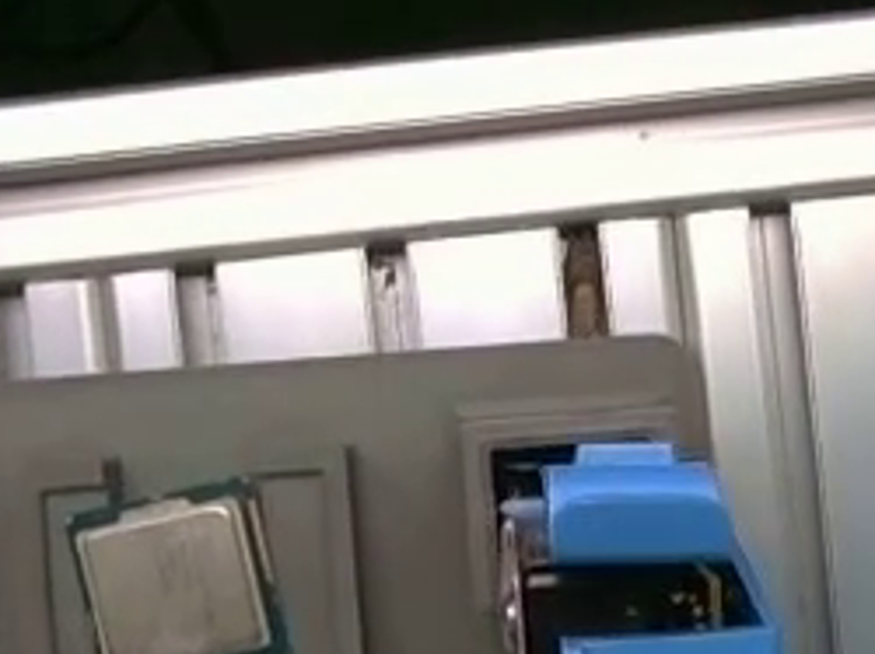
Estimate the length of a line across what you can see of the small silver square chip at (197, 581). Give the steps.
Physical size ≈ 3.3 cm
Edge pixels: (92, 607), (255, 568)
Size in the image = √((255 − 92)² + (607 − 568)²) = 168 px
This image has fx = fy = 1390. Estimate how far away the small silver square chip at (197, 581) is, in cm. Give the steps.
Depth = focal length × physical size / size in the image = 1390 × 3.3 / 168 = 27.3 cm
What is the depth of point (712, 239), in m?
0.288
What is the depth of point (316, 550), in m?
0.271
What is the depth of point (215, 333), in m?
0.286
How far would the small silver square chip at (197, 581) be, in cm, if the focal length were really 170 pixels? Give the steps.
Depth = focal length × physical size / size in the image = 170 × 3.3 / 168 = 3.3 cm
